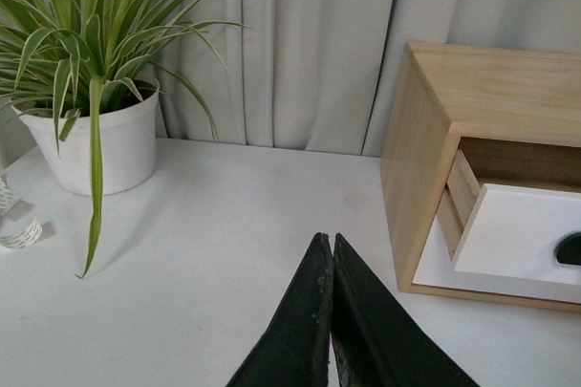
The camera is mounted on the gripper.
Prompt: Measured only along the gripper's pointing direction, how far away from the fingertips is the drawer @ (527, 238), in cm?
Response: 12.8 cm

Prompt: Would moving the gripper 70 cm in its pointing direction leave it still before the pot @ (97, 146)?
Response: no

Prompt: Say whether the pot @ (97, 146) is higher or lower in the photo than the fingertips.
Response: higher

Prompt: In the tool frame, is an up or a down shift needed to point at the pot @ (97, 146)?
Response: down

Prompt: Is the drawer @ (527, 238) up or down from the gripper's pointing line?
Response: down

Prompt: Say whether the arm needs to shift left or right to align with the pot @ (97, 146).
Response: left

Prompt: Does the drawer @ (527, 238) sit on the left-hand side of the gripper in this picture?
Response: no

